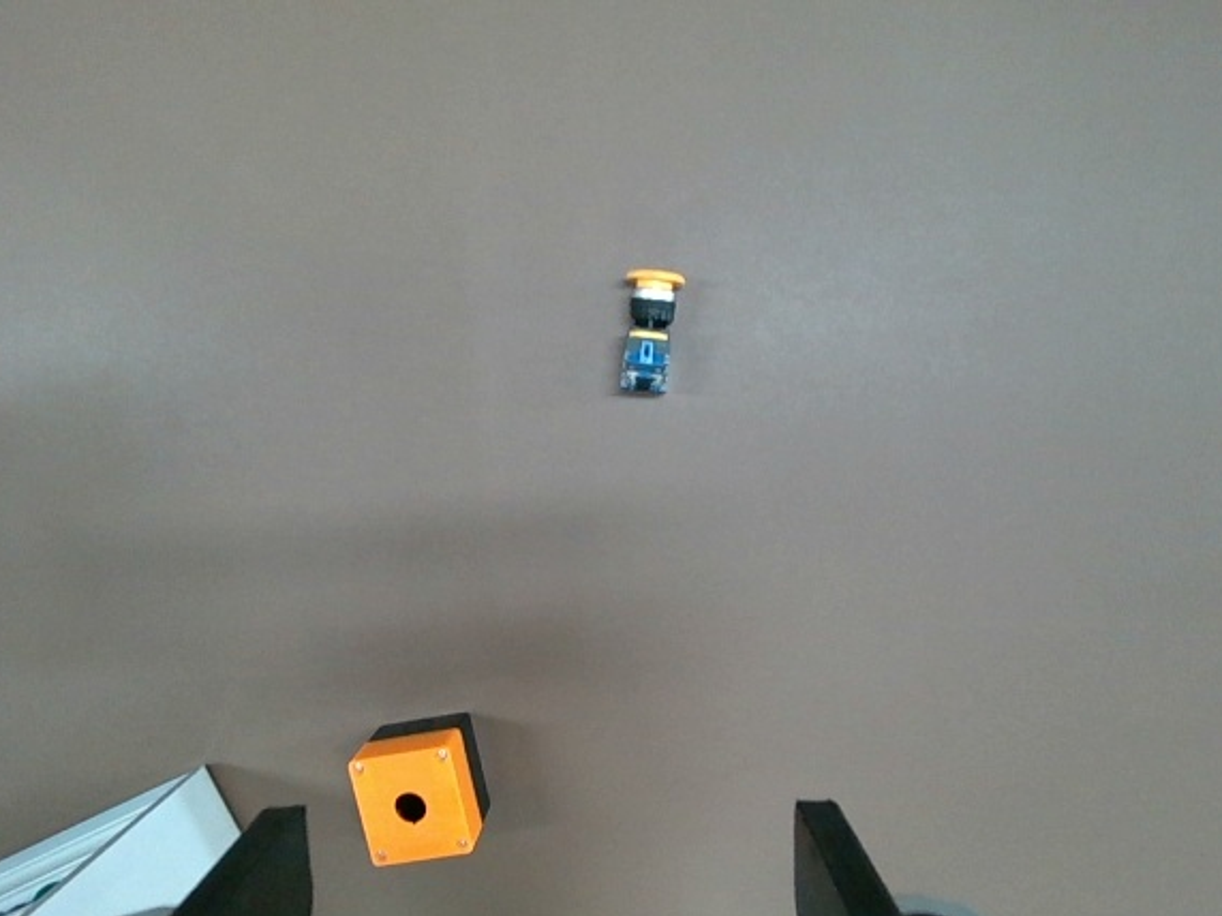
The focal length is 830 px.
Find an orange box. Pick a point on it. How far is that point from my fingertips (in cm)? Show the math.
Where the fingertips would meet: pixel (551, 818), depth ≈ 16.4 cm
Orange box: pixel (420, 788), depth ≈ 55.2 cm
Ahead = object depth - fingertip depth = 55.2 - 16.4 = 38.8 cm
Right of the fingertips ≈ -11.4 cm
Down from the fingertips ≈ 12.2 cm
Total distance = sqrt(ahead^2 + right^2 + down^2) = sqrt(38.8^2 + (-11.4)^2 + 12.2^2) = 42.2 cm
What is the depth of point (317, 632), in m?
0.60
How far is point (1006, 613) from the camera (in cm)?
57.1
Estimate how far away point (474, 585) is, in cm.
59.2
